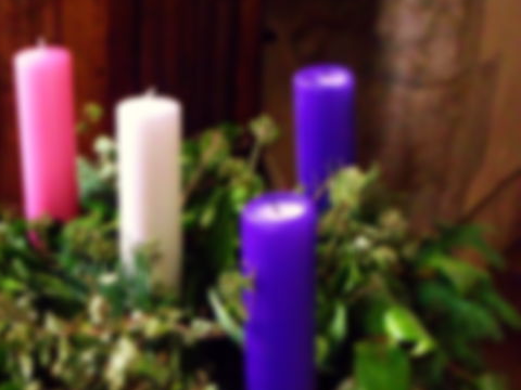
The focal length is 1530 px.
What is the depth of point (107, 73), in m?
1.75
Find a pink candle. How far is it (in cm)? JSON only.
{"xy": [47, 130], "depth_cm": 133.3}
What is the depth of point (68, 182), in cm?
135.8
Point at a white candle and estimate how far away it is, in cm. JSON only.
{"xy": [151, 182], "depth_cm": 123.0}
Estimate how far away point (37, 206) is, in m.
1.36
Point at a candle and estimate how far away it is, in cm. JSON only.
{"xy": [280, 317], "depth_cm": 114.4}
